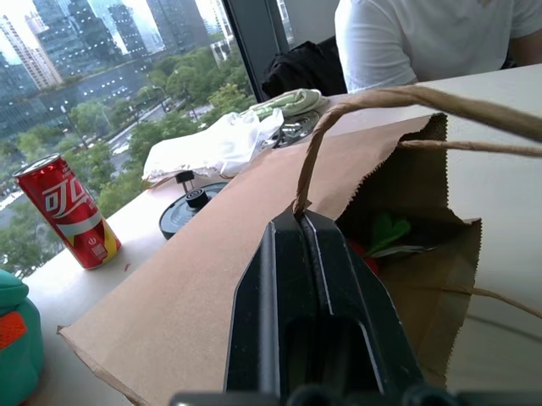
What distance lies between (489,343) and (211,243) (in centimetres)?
16.7

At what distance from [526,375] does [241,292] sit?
0.188 meters

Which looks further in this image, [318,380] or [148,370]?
[148,370]

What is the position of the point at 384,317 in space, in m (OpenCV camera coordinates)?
(0.022, 0.021, 0.062)

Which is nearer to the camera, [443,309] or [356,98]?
[356,98]

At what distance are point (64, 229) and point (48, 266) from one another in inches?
5.18

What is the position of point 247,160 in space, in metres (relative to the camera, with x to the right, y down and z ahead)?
(-0.031, -0.073, 0.526)

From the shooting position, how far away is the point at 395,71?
0.757 meters

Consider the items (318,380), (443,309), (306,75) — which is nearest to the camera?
(318,380)

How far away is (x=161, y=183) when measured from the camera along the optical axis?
0.644m

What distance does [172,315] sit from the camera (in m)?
0.146

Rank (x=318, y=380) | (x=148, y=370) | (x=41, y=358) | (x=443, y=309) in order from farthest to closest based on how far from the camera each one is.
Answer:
(x=41, y=358), (x=443, y=309), (x=148, y=370), (x=318, y=380)

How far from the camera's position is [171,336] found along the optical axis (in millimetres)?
135

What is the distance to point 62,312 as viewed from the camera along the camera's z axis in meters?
0.388

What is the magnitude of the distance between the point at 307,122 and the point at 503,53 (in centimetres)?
53.0

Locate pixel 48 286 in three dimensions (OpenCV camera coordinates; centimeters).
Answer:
(-29.8, 10.8, 45.6)

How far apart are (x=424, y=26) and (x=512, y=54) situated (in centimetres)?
25.3

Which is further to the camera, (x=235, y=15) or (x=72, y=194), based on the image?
(x=235, y=15)

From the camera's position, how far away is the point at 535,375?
0.557 ft

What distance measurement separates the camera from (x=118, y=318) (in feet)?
0.521

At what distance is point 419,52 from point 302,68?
0.281 meters

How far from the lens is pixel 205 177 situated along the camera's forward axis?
1.829 ft

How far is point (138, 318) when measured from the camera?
0.500ft
